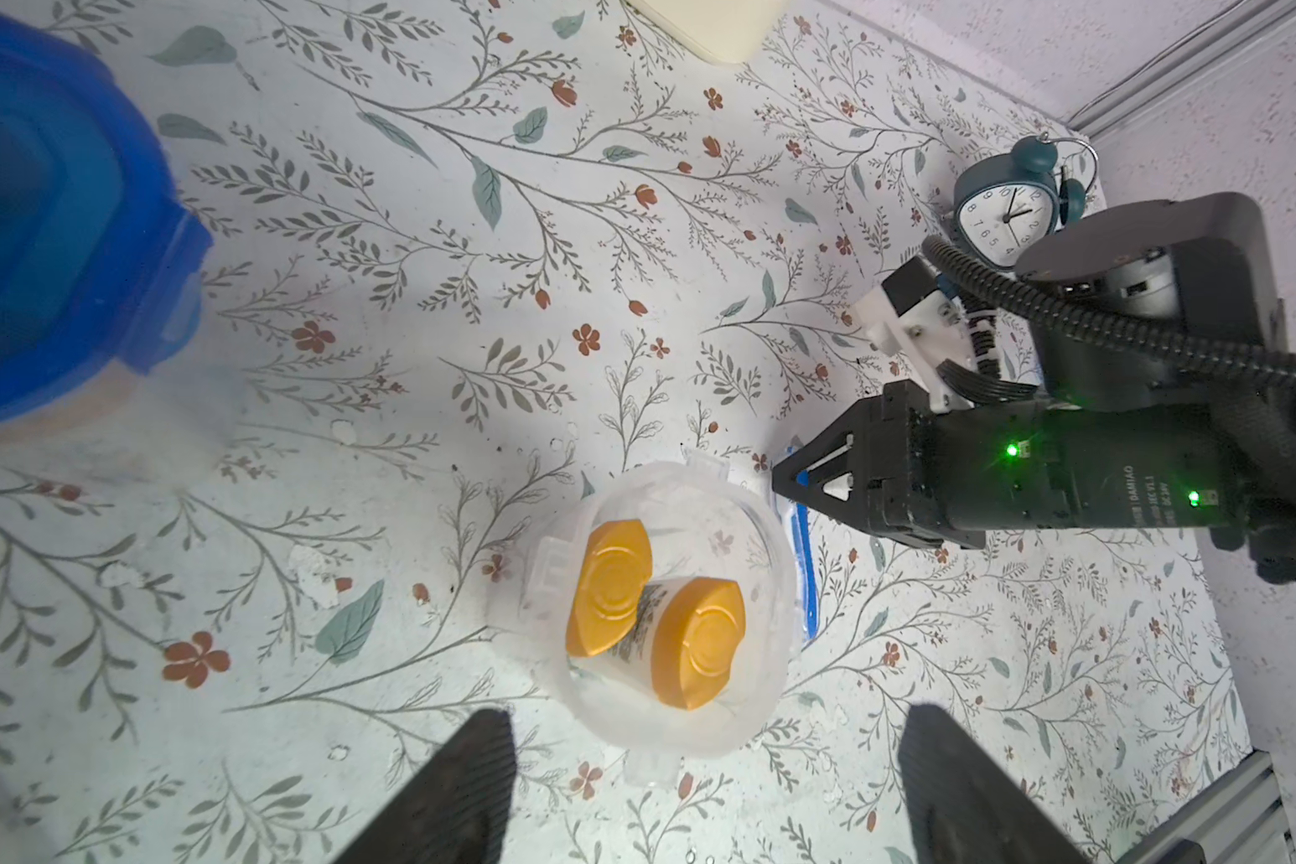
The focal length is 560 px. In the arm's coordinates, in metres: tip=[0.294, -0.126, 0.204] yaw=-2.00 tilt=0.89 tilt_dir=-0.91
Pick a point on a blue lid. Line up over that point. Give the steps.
Blue lid: at (82, 246)
Spot straight below the gripper: (508, 650)
Offset right in the picture: about -0.113 m
Offset up in the picture: about 0.084 m
Picture right, in the arm's axes = (cos(yaw), sin(yaw)) = (cos(-2.00), sin(-2.00)) = (-0.416, -0.909)
Picture up, in the arm's axes = (-sin(yaw), cos(yaw)) = (0.909, -0.416)
Move = offset right * picture right + offset up * picture up = -0.113 * (-0.416, -0.909) + 0.084 * (0.909, -0.416) = (0.123, 0.068) m
New position = tip + move = (0.294, -0.126) + (0.123, 0.068) = (0.417, -0.058) m
Distance to move = sqrt(0.123^2 + 0.068^2) = 0.141 m
Lined up before the move (within 0.02 m)? 0.141 >= 0.02, so no
